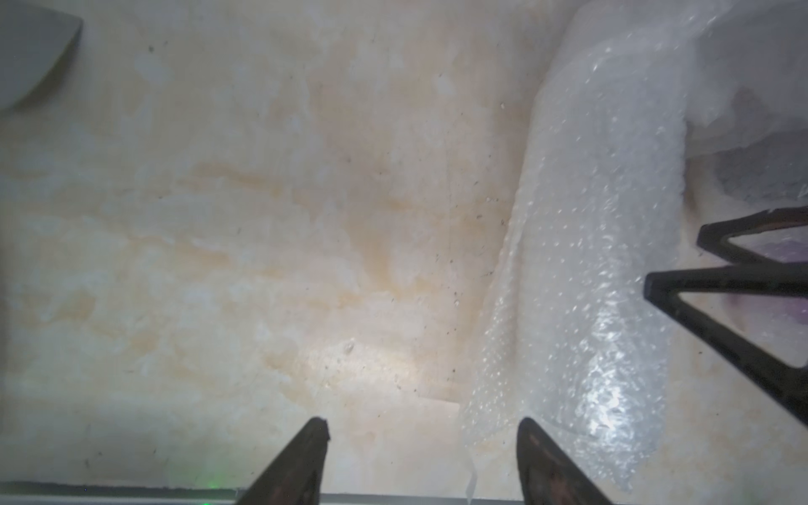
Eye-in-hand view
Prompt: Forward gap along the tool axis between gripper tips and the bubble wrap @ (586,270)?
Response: approximately 7.9 cm

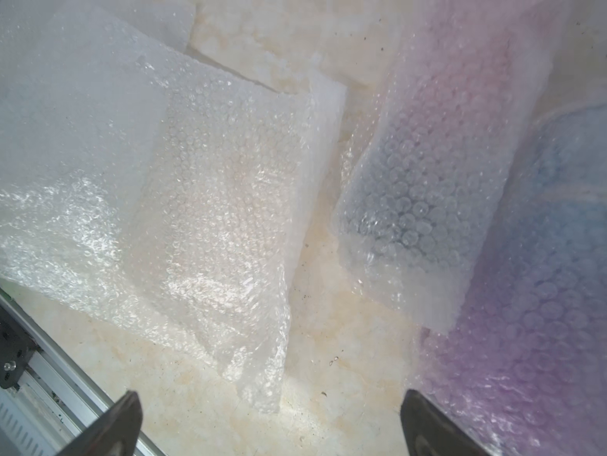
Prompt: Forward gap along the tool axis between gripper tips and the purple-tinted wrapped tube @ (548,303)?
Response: approximately 6.2 cm

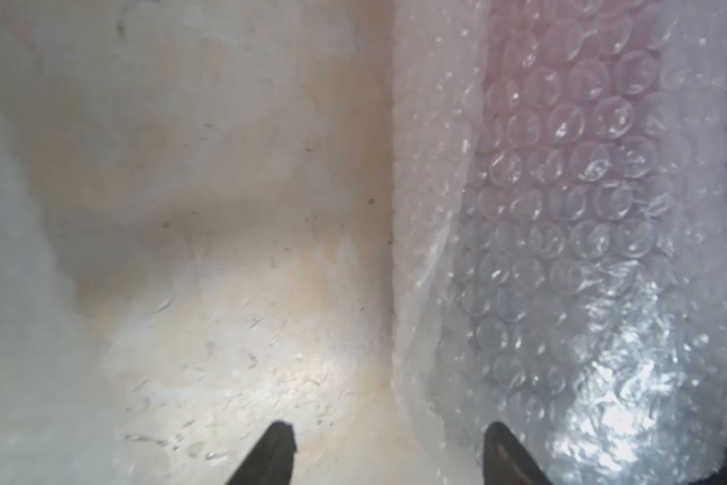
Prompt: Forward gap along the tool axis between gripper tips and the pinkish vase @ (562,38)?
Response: approximately 4.0 cm

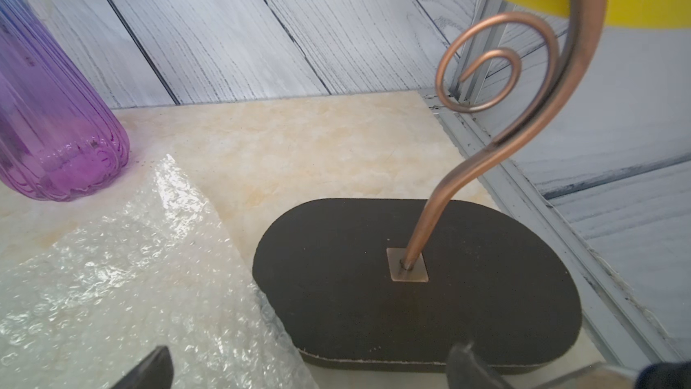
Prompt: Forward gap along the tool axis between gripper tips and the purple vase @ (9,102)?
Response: approximately 15.4 cm

